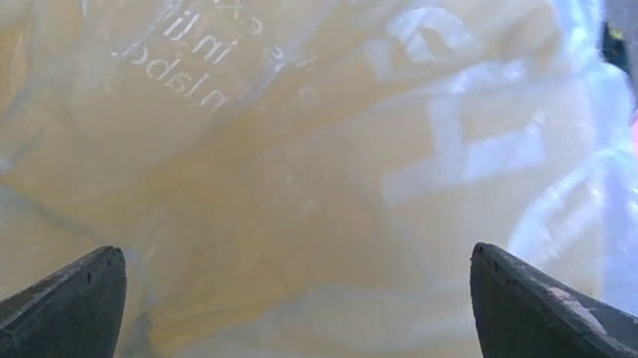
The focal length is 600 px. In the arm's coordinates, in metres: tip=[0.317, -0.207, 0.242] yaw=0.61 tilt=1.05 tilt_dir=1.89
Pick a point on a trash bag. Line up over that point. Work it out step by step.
Trash bag: pixel (226, 61)
Going straight down, the gripper lands at: (148, 252)
Gap right in the picture ≈ 0.006 m
Gap up in the picture ≈ 0.071 m
Picture right, in the arm's axes = (cos(yaw), sin(yaw)) = (cos(0.61), sin(0.61)) = (0.820, 0.573)
Picture up, in the arm's axes = (-sin(yaw), cos(yaw)) = (-0.573, 0.820)
Move = gap right × picture right + gap up × picture up = 0.006 × (0.820, 0.573) + 0.071 × (-0.573, 0.820) = (-0.036, 0.062) m
New position = tip + move = (0.317, -0.207) + (-0.036, 0.062) = (0.281, -0.145) m
Distance to move = √((-0.036)² + 0.062²) = 0.072 m
Lined up before the move (within 0.02 m)? 0.072 ≥ 0.02, so no
